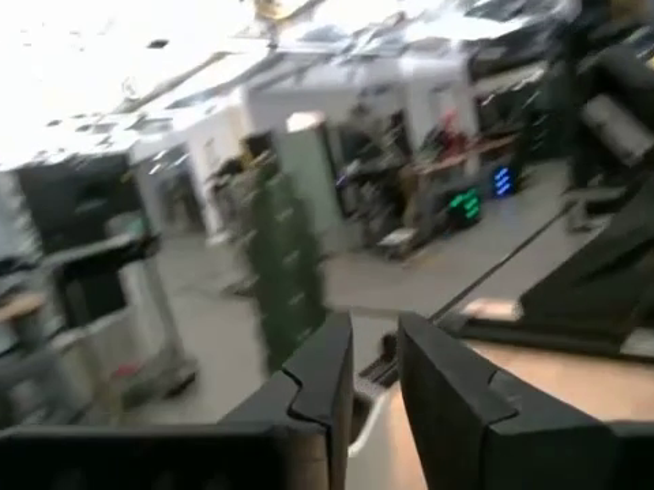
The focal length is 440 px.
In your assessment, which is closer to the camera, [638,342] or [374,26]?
[638,342]

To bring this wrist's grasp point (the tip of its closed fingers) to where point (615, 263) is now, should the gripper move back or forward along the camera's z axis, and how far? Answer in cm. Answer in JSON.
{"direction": "forward", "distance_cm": 5.3}

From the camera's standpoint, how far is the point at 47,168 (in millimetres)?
2381

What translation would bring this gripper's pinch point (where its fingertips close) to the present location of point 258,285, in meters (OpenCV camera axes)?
(-0.064, 0.011, 0.232)

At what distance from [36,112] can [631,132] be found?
168.08 inches

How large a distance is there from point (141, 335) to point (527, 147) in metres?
5.169

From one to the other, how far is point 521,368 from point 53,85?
13.923 ft

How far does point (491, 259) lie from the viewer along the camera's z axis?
400.1 centimetres

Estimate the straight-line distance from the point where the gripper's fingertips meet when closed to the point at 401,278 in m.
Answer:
4.002

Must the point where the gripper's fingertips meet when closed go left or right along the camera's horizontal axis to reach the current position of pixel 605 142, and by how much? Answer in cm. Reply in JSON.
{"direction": "right", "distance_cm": 11.7}

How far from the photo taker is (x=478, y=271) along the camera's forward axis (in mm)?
3790

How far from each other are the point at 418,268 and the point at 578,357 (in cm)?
360.2

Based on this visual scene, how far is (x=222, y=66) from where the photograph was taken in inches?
211.82

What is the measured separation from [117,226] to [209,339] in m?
1.315

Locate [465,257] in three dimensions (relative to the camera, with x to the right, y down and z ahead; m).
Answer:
(1.326, 0.125, 4.222)

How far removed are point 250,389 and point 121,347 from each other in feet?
4.386

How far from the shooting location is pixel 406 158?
520.2 centimetres

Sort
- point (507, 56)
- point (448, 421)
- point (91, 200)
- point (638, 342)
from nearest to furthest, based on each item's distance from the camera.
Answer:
point (448, 421) < point (638, 342) < point (91, 200) < point (507, 56)

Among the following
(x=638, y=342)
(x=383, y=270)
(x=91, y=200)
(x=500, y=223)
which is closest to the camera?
(x=638, y=342)

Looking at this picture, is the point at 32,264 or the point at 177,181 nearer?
the point at 32,264

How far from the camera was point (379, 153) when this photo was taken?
16.324 ft

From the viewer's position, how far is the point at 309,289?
35.2 centimetres

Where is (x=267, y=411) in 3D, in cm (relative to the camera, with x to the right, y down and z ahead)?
(-0.8, 2.3, 6.1)

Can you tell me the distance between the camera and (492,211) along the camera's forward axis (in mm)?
5703

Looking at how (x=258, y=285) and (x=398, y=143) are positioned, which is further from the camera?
(x=398, y=143)

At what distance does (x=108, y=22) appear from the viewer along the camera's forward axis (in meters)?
3.976

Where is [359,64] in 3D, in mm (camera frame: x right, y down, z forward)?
(403, -2272, 5561)
